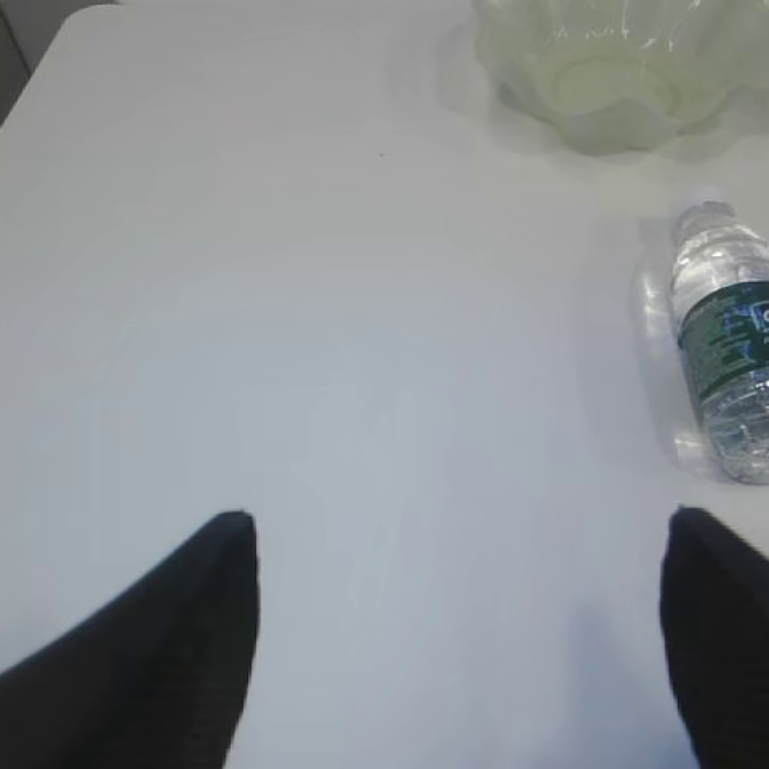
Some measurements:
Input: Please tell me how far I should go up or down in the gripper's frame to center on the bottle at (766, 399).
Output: Move the gripper 70mm down.
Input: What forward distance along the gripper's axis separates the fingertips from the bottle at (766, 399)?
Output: Still 221mm.
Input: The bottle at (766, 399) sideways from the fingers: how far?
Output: 139mm to the right, roughly.
